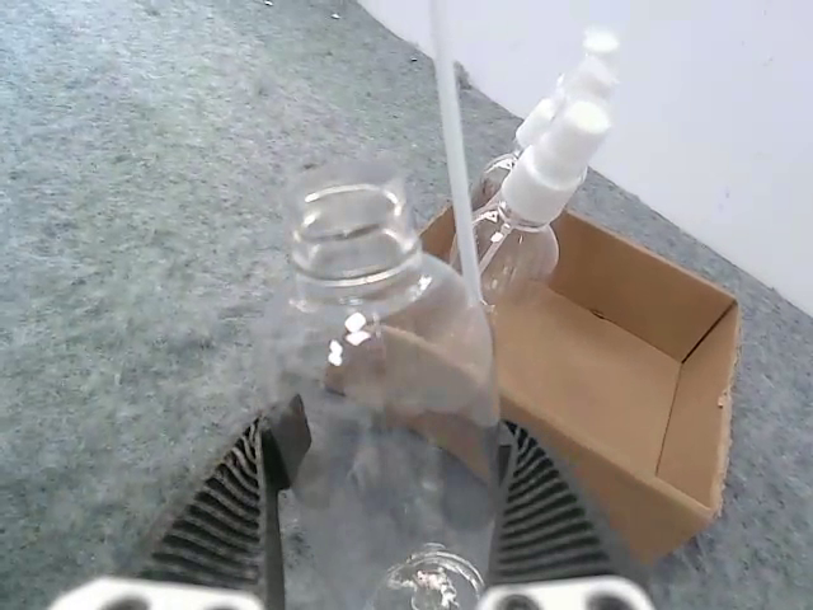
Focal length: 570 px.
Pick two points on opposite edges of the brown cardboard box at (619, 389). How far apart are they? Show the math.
Real size ≈ 13.3 cm
Edges: (496, 321), (727, 450)
Apparent size = √((727 - 496)² + (450 - 321)²) = 265 px
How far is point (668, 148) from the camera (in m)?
0.464
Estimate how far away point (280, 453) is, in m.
0.118
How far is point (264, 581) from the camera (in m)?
0.085
